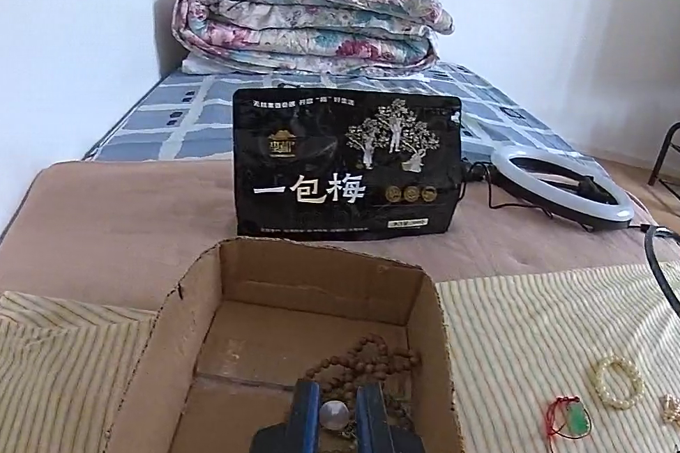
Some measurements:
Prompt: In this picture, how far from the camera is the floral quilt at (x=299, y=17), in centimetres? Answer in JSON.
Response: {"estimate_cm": 95.5}

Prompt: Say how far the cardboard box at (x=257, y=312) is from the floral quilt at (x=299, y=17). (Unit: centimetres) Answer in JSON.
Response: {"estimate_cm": 94.3}

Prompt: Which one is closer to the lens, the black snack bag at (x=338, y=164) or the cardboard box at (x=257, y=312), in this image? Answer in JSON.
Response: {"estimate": "cardboard box"}

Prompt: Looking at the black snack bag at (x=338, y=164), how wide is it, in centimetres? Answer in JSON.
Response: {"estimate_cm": 15.1}

